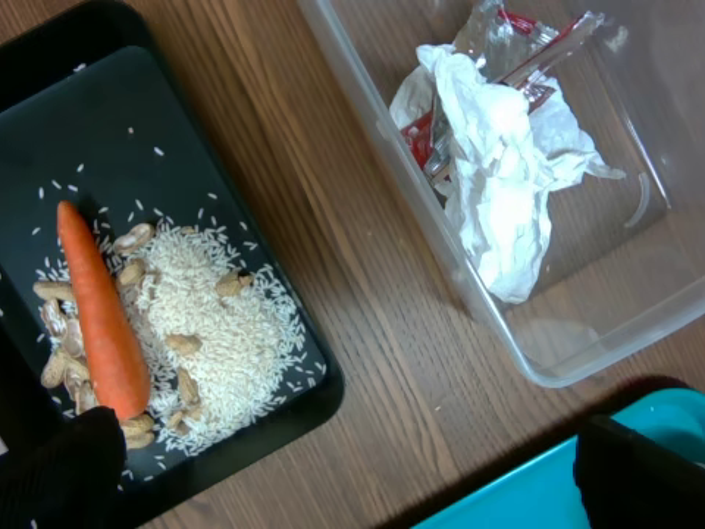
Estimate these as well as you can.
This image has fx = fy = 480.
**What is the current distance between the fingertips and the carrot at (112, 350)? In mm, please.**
roughly 234 mm

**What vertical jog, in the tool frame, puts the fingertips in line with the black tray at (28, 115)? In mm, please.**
Move 27 mm up.

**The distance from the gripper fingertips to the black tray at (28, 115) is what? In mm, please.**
Around 307 mm to the black tray at (28, 115).

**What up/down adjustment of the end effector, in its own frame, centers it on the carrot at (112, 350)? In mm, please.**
Shift 96 mm down.

